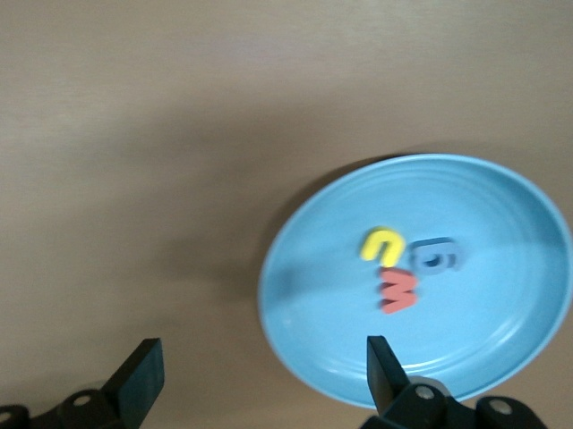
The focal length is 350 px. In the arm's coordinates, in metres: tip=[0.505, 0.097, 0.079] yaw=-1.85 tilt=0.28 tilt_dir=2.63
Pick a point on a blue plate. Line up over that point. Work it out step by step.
Blue plate: pixel (492, 294)
Where the gripper would land: (277, 270)
Error right in the image ≈ 0.149 m
Error up in the image ≈ -0.025 m
Image right, in the arm's axes = (cos(yaw), sin(yaw)) = (cos(-1.85), sin(-1.85)) = (-0.276, -0.961)
Image up, in the arm's axes = (-sin(yaw), cos(yaw)) = (0.961, -0.276)
Move = error right * image right + error up * image up = 0.149 * (-0.276, -0.961) + (-0.025) * (0.961, -0.276) = (-0.065, -0.136) m
New position = tip + move = (0.505, 0.097) + (-0.065, -0.136) = (0.440, -0.039) m
Length of the move = sqrt((-0.065)^2 + (-0.136)^2) = 0.151 m
Lined up already (within 0.02 m)? 0.151 >= 0.02, so no
